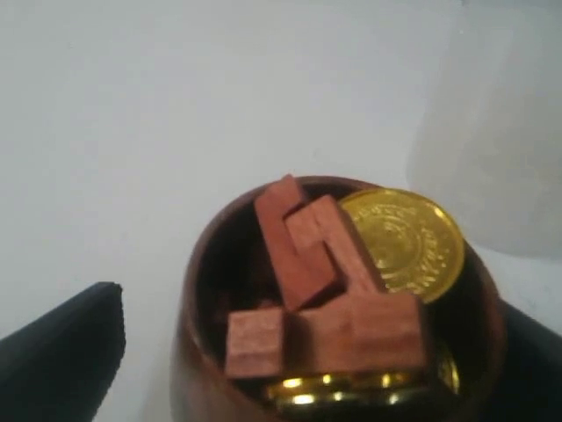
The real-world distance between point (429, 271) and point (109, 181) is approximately 7 inches.
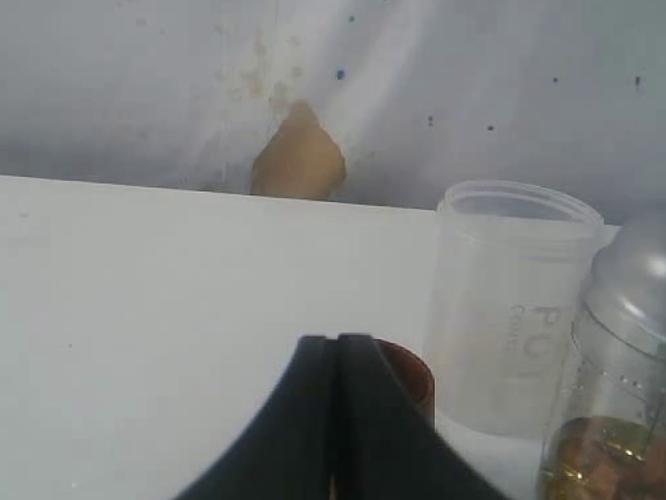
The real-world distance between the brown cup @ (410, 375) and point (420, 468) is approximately 12 inches.
